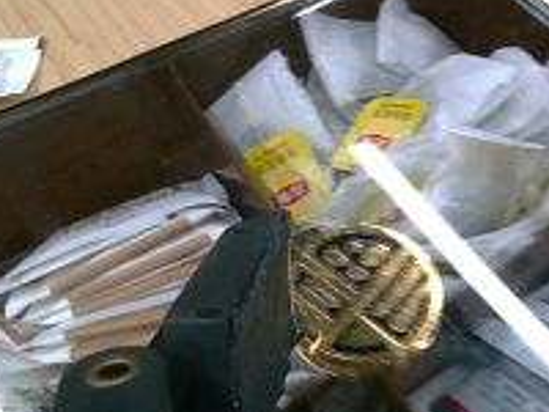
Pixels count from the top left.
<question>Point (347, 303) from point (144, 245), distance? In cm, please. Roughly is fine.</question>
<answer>9 centimetres</answer>
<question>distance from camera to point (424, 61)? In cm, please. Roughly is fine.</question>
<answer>22 centimetres</answer>
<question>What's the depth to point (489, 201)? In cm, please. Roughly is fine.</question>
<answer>17 centimetres</answer>
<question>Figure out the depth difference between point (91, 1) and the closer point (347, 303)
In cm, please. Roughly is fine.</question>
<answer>23 centimetres</answer>
